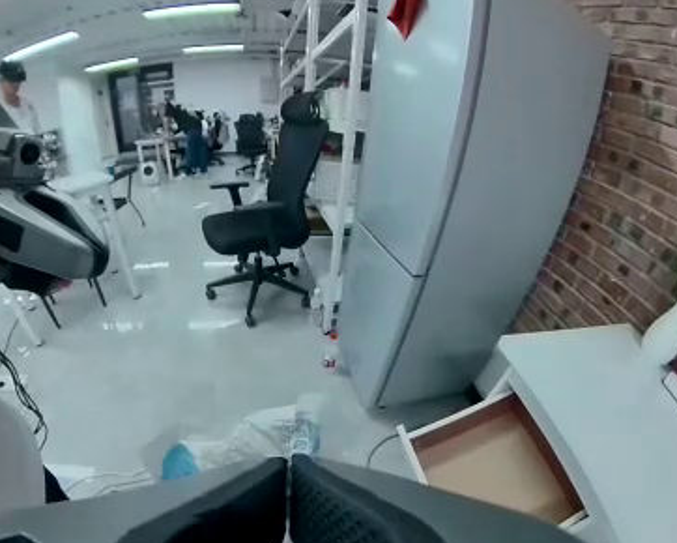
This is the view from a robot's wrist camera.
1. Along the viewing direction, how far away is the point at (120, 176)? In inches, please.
It's 86 in away.
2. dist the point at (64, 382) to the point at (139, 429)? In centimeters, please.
Approximately 57 cm.
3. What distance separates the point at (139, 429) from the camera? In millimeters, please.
The depth is 903 mm.
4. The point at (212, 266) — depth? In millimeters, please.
2118 mm, roughly.
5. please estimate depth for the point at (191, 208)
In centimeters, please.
326 cm or so.
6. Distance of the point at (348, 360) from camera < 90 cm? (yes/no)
no
